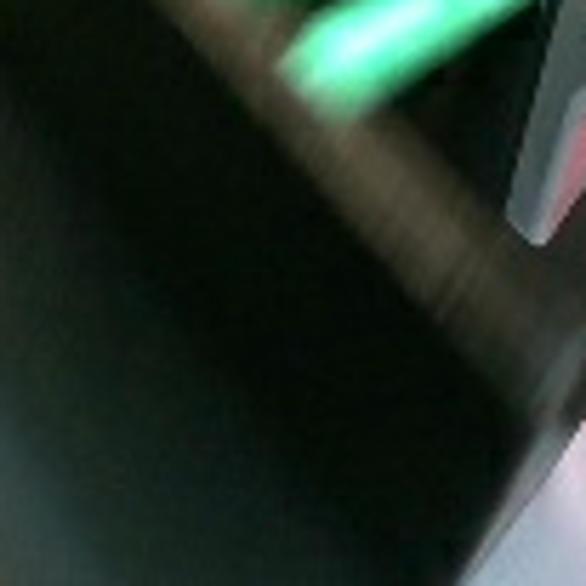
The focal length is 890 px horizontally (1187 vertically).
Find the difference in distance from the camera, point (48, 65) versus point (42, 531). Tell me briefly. Just about 0.040 meters.
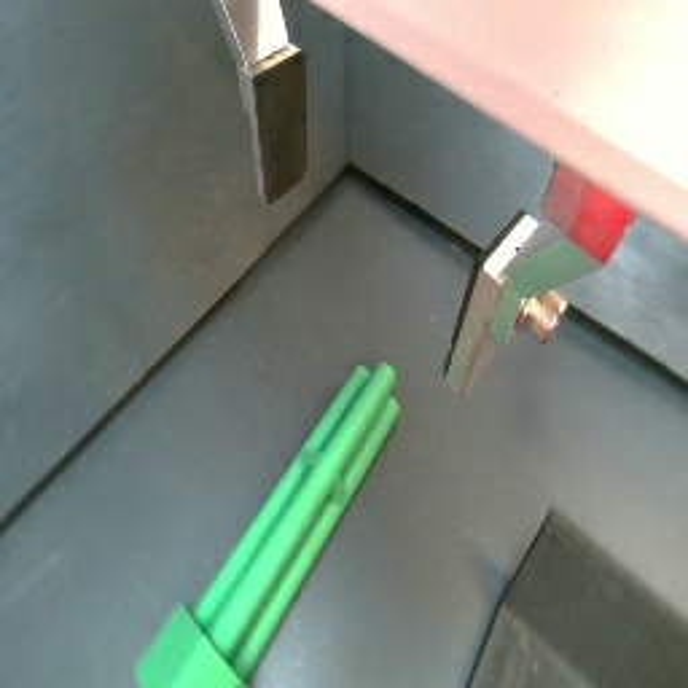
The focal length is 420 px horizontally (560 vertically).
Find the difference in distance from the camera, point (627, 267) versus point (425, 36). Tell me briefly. Just about 0.176 meters.
